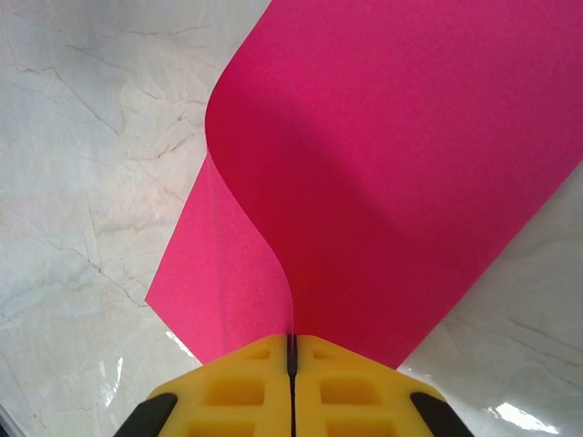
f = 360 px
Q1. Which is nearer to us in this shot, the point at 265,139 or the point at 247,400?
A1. The point at 247,400.

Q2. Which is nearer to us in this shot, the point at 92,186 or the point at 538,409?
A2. The point at 538,409.

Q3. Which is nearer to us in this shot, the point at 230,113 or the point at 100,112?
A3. The point at 230,113.

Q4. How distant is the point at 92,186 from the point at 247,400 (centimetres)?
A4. 14.2 cm.

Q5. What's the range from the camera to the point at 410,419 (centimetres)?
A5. 5.4 cm.

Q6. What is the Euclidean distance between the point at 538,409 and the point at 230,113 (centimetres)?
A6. 12.2 cm.

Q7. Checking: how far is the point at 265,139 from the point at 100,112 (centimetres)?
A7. 9.3 cm.

